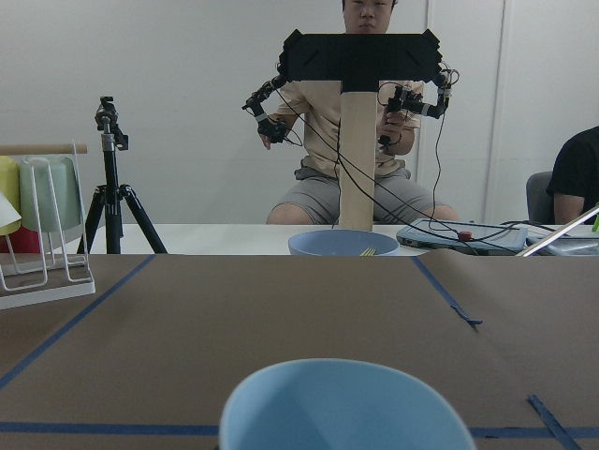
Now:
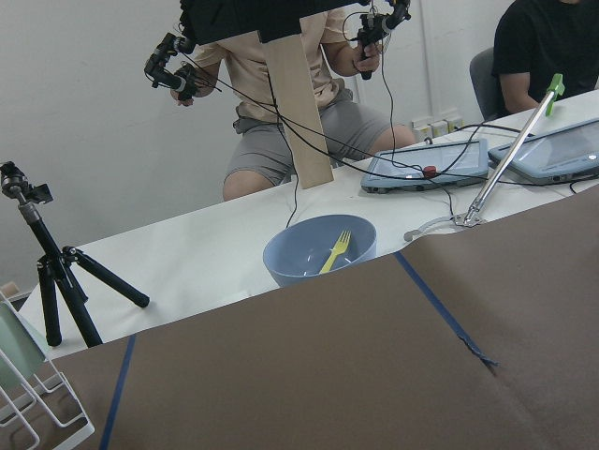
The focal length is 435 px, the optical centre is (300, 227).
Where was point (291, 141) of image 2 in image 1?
[343, 182]
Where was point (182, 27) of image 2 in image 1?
[280, 64]
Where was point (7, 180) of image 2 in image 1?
[102, 110]
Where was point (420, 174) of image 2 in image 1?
[455, 236]
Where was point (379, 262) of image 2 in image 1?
[394, 258]
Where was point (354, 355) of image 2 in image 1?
[347, 298]
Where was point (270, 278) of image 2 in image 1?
hidden
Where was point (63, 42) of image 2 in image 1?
[175, 76]
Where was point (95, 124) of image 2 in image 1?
[176, 149]
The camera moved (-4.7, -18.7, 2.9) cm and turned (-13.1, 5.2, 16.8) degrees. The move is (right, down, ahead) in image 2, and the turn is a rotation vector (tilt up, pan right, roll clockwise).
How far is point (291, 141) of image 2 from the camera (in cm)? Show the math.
Match in image 1: (343, 182)
Lens distortion: small
Corrected for the turn = (343, 182) rotated by (13.1, -5.2, -16.8) degrees = (274, 74)
Shift in y = 74 - 141 = -67 px
Pixels from centre = 74 - 227 = -153 px
Depth = (focal length · move down - pixels from centre · move ahead) / shift = (435 · (-18.7) - (-153) · 2.9) / (-67) = (-8134.5 - (-443.7)) / (-67) = -7690.8 / (-67) = 114.8 cm
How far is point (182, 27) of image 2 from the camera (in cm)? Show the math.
Match in image 1: (280, 64)
Lens distortion: small
Corrected for the turn = (280, 64) rotated by (13.1, -5.2, -16.8) degrees = (167, -43)
Shift in y = -43 - 27 = -70 px
Pixels from centre = -43 - 227 = -270 px
Depth = (focal length · move down - pixels from centre · move ahead) / shift = (435 · (-18.7) - (-270) · 2.9) / (-70) = (-8134.5 - (-783)) / (-70) = -7351.5 / (-70) = 105.0 cm
